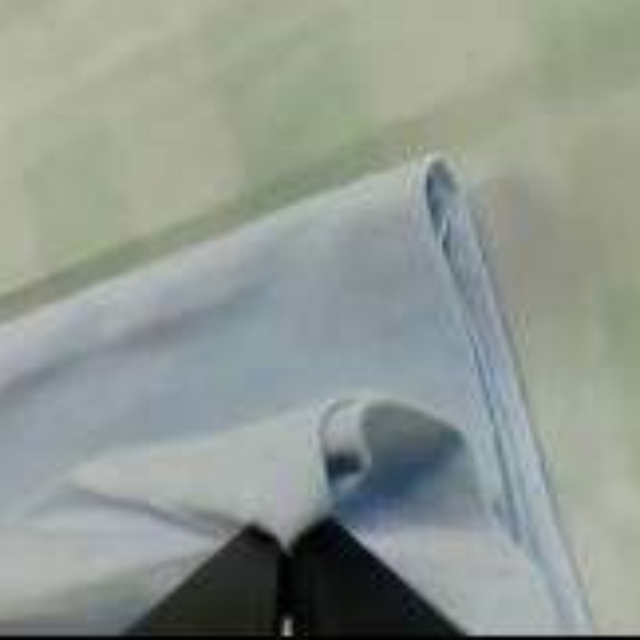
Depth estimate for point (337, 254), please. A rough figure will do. It's 21 cm away.
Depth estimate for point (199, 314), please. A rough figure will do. It's 23 cm away.
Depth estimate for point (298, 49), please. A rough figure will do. It's 22 cm away.
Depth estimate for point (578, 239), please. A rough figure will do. It's 19 cm away.
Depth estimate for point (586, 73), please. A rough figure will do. It's 19 cm away.
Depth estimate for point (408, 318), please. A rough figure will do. It's 21 cm away.
